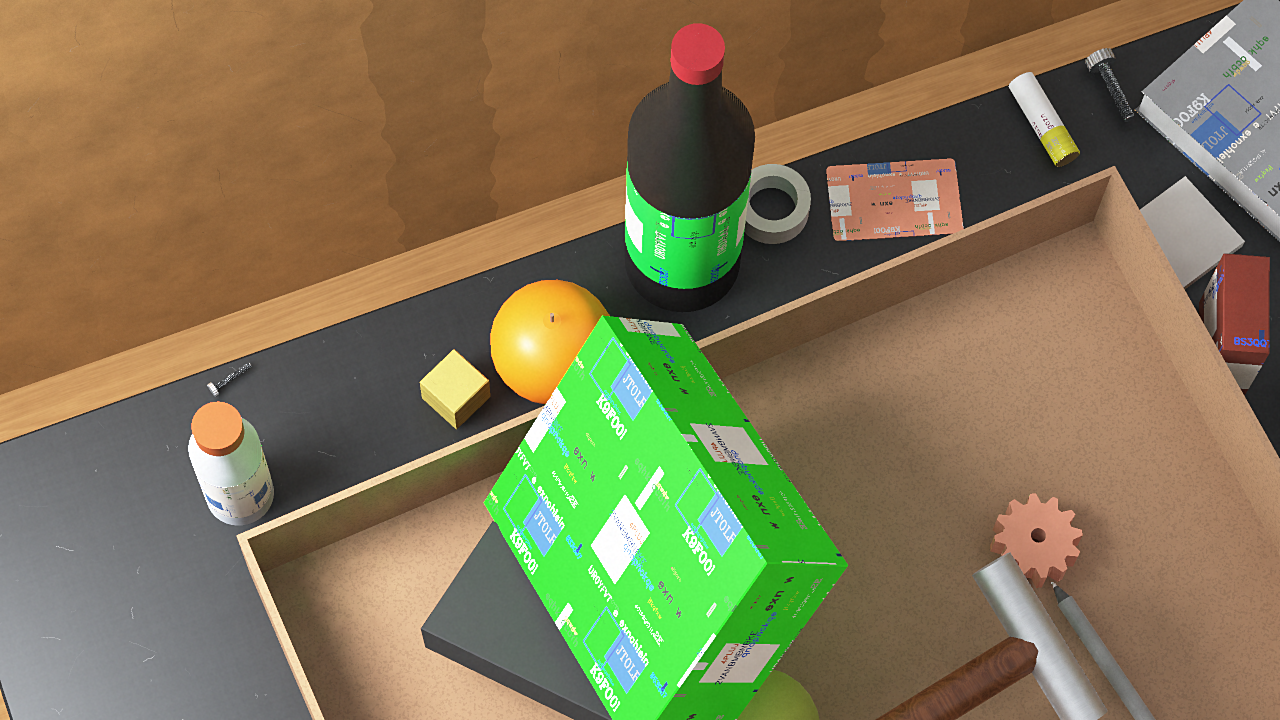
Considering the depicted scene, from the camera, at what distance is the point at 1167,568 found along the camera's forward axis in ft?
6.155

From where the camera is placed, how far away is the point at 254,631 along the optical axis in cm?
185.5

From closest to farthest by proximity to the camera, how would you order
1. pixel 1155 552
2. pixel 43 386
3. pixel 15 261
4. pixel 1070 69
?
pixel 1155 552 → pixel 1070 69 → pixel 15 261 → pixel 43 386

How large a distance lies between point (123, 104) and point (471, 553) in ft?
1.798

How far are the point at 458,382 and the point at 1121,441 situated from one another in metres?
0.425

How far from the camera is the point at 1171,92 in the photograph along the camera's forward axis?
77.49 inches

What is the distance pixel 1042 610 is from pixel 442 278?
954 mm

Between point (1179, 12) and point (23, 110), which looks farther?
point (1179, 12)

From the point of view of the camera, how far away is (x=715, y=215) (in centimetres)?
180.1

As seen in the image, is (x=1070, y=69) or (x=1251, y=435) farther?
(x=1070, y=69)

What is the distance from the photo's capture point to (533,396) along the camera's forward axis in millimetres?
1873

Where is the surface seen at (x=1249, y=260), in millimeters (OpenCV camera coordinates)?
(382, -62, 1867)

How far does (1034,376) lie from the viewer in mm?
1921

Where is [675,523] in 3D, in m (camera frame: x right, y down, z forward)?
(0.020, 0.093, 1.701)

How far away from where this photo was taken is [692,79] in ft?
5.495

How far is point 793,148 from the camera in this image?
2653mm

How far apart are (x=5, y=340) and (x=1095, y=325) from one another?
0.975 metres
